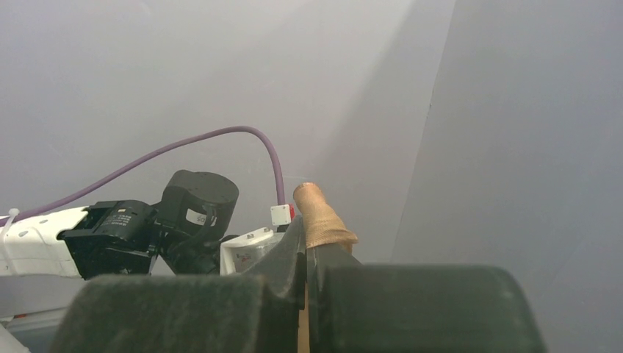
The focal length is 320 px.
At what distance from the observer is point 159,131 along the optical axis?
0.636m

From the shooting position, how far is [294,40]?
2.058ft

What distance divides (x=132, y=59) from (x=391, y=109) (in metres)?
0.547

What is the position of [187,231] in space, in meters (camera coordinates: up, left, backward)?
(-0.051, 0.124, -0.316)

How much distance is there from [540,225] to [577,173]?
0.104 meters

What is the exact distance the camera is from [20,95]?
54.7 cm

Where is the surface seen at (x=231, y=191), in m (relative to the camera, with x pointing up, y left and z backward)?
(-0.012, 0.083, -0.329)

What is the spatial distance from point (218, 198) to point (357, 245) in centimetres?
68.8

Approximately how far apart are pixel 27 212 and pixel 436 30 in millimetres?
933

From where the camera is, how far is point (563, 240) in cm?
49.5

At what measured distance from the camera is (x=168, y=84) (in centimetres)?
60.2

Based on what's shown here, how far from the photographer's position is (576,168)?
1.556 ft

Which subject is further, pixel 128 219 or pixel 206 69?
pixel 206 69

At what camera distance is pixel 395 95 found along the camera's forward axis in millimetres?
742

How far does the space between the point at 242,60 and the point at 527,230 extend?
608 millimetres

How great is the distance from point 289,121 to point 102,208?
43.2cm

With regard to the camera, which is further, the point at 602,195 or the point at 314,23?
the point at 314,23

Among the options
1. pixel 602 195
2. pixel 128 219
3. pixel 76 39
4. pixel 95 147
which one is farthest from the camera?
pixel 95 147

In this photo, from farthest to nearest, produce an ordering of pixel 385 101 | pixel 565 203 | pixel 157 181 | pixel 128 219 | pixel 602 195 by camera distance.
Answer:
pixel 385 101 → pixel 157 181 → pixel 565 203 → pixel 602 195 → pixel 128 219

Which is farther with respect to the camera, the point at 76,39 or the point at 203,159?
the point at 203,159

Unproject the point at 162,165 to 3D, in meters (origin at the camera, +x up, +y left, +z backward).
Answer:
(0.029, 0.315, -0.670)

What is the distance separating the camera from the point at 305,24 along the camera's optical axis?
61.9 centimetres

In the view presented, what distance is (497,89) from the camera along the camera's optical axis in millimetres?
599
